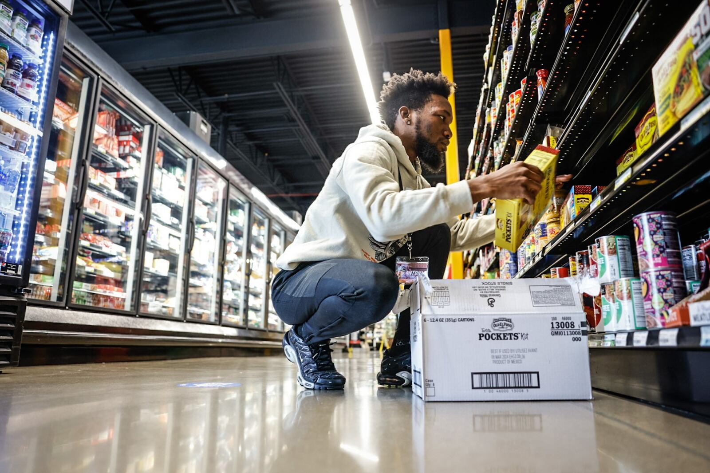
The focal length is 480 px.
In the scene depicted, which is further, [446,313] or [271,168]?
[271,168]

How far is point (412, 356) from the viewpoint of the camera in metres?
1.87

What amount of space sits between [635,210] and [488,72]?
278cm

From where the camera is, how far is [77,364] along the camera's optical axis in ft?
12.1

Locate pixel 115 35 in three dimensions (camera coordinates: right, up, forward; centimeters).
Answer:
(-369, 310, 736)

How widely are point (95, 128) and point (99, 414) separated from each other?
3.61 meters

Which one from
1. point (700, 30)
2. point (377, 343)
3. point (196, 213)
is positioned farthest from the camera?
point (377, 343)

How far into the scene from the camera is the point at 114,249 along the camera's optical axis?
4594 millimetres

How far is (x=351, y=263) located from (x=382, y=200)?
292 millimetres

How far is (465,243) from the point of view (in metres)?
2.46

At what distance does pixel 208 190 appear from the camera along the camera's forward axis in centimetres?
668

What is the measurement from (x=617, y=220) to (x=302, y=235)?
125 cm

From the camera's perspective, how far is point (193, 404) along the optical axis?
150cm

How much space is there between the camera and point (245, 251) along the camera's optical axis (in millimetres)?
7691

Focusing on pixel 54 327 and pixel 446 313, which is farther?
pixel 54 327

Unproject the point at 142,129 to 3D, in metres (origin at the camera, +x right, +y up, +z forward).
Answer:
(-2.21, 1.11, 4.97)

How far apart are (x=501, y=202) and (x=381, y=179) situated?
47cm

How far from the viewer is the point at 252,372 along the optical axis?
3469 millimetres

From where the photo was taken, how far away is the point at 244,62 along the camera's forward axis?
27.6ft

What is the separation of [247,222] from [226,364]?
367 cm

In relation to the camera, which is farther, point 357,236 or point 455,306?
point 357,236

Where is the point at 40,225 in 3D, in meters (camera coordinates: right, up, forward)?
(-2.41, 0.09, 3.66)

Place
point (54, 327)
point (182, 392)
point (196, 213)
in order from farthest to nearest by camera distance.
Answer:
point (196, 213)
point (54, 327)
point (182, 392)
